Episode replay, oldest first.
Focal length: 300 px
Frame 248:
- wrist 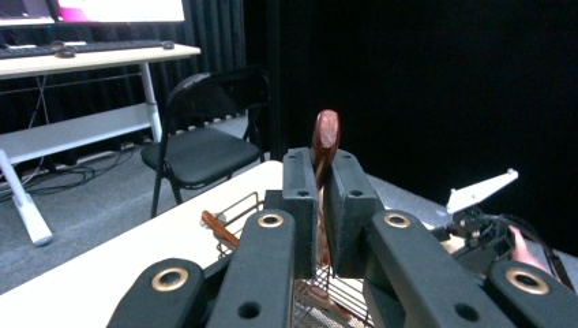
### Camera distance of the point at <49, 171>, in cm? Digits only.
178

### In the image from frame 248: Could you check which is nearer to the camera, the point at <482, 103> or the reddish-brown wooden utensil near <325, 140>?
reddish-brown wooden utensil near <325, 140>

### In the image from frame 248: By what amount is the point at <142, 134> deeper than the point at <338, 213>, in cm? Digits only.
205

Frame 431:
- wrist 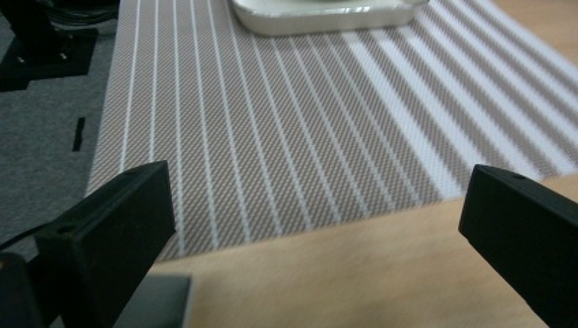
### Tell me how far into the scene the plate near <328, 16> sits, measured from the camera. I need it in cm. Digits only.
20

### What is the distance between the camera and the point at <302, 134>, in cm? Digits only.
16

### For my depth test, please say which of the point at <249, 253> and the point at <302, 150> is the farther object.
point at <302, 150>

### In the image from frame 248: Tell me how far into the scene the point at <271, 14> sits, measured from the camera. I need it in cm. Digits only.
137

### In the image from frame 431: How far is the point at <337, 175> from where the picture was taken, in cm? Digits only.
14

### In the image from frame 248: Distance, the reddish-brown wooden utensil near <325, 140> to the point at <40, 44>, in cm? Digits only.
195

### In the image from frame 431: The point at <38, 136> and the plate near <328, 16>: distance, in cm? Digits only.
106

